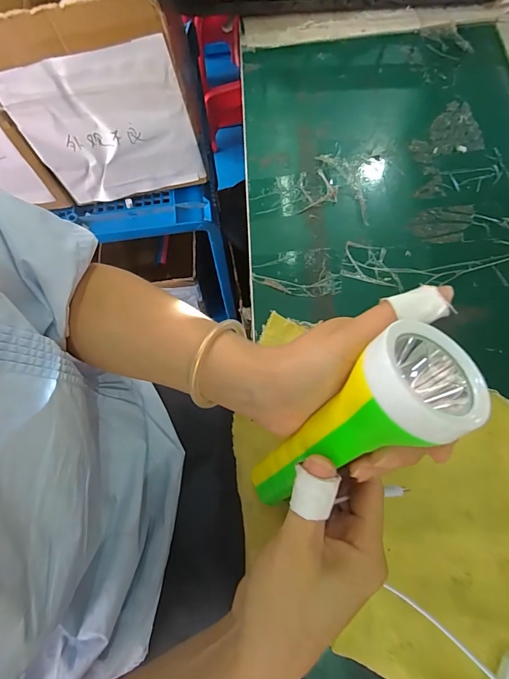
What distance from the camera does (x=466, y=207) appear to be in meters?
0.35

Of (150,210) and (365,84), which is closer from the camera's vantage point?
(365,84)

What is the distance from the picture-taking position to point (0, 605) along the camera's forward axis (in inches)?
7.18

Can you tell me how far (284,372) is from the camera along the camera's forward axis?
7.72 inches

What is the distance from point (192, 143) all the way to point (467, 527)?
1.794ft

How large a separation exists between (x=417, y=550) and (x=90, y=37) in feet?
1.84

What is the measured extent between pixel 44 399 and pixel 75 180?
17.46 inches

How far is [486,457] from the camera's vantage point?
27.6 centimetres

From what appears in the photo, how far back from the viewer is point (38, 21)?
369mm

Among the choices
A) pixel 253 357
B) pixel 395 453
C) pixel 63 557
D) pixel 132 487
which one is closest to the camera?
pixel 395 453

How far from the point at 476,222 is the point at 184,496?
403 millimetres

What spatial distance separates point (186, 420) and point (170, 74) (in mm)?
405

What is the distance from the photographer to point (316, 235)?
35.7cm

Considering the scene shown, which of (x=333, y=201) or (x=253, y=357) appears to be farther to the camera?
(x=333, y=201)

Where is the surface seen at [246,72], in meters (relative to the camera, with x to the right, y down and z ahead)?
(-0.009, -0.313, 0.435)

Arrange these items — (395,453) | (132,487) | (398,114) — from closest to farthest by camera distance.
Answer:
1. (395,453)
2. (132,487)
3. (398,114)

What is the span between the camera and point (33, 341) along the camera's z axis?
226 mm

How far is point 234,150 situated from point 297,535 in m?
1.35

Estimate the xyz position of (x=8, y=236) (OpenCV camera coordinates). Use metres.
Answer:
(-0.154, -0.065, 0.233)

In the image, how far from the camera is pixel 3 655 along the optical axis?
192 millimetres

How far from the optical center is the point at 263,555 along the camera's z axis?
194 mm

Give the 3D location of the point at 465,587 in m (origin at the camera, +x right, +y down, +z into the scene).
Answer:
(0.144, 0.169, 0.254)

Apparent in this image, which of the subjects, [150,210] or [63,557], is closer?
[63,557]
